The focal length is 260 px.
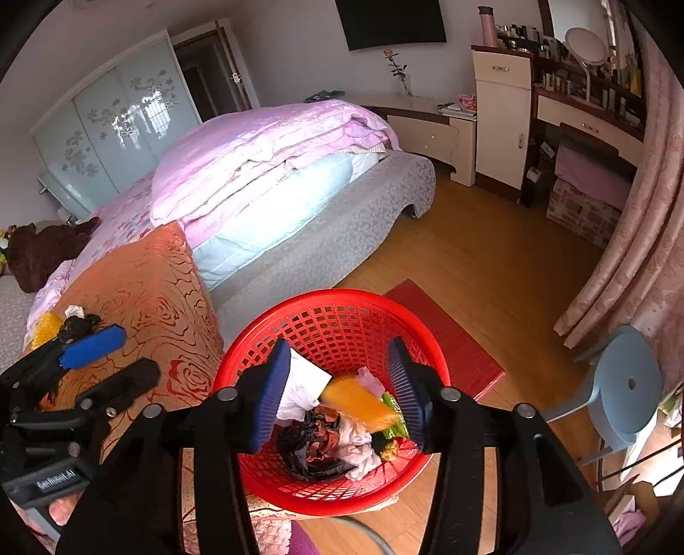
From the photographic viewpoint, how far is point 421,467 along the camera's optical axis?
139mm

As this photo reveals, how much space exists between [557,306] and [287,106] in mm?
1452

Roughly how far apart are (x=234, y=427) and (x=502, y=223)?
4.239ft

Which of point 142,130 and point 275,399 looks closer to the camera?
point 275,399

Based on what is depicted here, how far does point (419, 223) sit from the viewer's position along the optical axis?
1.133 m

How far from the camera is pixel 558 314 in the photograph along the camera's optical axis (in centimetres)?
68.4

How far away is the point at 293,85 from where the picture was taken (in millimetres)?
2502

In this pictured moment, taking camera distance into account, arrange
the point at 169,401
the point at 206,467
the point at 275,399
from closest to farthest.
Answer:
the point at 206,467
the point at 275,399
the point at 169,401

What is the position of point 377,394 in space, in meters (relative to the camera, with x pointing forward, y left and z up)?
(0.313, -0.049, -0.144)

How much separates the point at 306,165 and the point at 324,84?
2.114m

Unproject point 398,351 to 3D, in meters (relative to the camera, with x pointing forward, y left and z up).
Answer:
(0.106, -0.025, -0.030)

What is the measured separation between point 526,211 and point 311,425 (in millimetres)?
1361

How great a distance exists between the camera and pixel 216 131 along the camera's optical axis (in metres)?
1.036

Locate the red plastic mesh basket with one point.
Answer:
[333, 307]

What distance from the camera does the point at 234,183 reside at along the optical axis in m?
0.690

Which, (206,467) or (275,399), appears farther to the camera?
(275,399)

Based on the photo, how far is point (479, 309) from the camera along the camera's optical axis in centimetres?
80.0

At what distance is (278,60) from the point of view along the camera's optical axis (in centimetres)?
232.9
